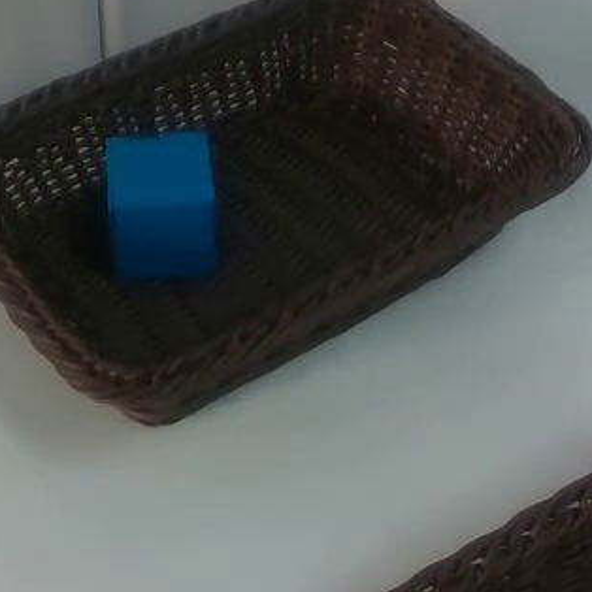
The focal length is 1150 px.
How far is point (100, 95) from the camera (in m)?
0.58
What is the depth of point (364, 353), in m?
0.57
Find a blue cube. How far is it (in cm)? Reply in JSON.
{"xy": [159, 174], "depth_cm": 54.4}
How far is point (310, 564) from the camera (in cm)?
50.0
